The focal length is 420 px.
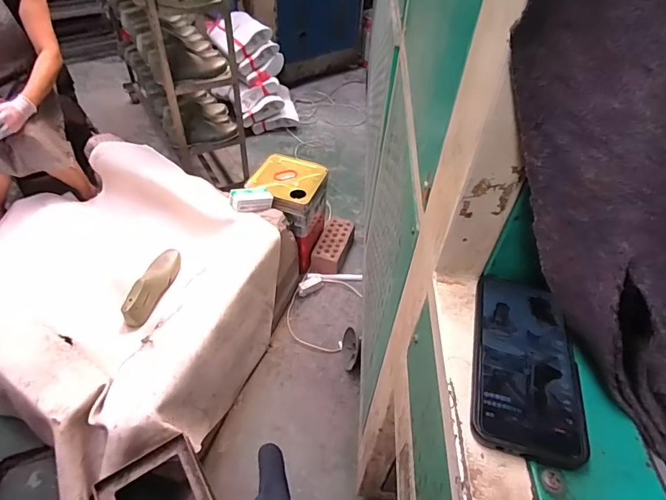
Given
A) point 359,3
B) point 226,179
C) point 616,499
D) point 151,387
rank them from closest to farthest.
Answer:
point 616,499, point 151,387, point 226,179, point 359,3

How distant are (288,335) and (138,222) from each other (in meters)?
0.68

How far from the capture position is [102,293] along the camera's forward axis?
123.4 centimetres

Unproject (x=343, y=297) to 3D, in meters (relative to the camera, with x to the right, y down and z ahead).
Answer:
(0.039, 0.175, 1.530)

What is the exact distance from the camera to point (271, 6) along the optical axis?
7.376 ft

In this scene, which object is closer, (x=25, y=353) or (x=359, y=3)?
(x=25, y=353)

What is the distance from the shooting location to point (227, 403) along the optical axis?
117.4 cm

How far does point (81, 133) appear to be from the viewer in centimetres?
160.9

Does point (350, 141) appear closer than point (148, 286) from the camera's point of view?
No

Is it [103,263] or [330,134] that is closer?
[103,263]

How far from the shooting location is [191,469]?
0.86m

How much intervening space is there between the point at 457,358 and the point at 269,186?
1.12 m

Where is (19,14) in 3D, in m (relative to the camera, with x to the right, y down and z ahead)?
(-1.019, -0.766, 1.353)

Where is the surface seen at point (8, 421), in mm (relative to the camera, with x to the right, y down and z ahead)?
(-919, 484, 1179)

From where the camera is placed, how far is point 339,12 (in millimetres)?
2463

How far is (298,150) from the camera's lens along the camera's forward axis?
84.68 inches

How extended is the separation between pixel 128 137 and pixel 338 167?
130.9 centimetres

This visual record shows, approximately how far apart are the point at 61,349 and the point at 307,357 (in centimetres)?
68.6

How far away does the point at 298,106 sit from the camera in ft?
8.00

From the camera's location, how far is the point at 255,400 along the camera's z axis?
1239mm

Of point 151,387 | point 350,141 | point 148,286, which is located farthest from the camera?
point 350,141

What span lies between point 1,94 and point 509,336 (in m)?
1.77

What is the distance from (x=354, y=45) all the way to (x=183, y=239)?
77.25 inches
